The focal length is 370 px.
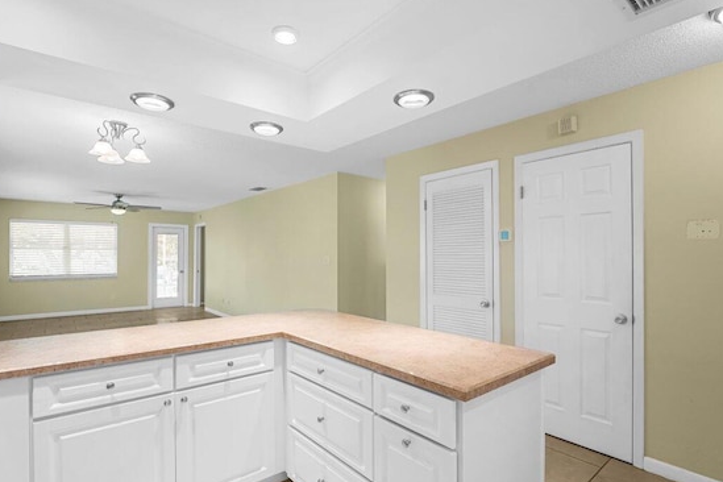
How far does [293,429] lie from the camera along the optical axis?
2.08 meters

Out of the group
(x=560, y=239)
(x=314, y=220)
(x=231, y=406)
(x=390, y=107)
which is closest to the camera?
(x=231, y=406)

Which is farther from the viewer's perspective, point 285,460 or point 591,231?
point 591,231

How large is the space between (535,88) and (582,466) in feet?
8.21

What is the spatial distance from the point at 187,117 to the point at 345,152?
1.88 metres

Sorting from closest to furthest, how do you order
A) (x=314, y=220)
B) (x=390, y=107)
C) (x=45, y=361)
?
(x=45, y=361) < (x=390, y=107) < (x=314, y=220)

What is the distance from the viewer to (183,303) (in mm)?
9621

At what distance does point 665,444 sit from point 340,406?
212 cm

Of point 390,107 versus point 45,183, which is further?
point 45,183

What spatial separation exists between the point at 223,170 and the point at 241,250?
9.18 feet

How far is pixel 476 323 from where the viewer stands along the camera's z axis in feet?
10.8

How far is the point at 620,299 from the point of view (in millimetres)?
2496

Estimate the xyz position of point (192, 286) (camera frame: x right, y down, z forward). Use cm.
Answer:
(-443, 120, 971)

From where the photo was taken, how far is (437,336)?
81.1 inches

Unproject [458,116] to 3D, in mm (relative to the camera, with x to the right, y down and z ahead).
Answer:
(770, -982, 2986)

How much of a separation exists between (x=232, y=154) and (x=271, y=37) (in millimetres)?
2358

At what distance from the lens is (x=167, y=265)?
31.2ft

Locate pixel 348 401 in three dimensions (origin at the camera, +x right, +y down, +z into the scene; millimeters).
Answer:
(-63, 745, 1707)

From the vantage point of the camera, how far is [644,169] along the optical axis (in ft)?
7.97

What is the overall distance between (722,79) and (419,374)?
2458 millimetres

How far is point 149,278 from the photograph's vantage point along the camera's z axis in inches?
360

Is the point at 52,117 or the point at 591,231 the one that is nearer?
the point at 591,231

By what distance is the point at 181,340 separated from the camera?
75.7 inches
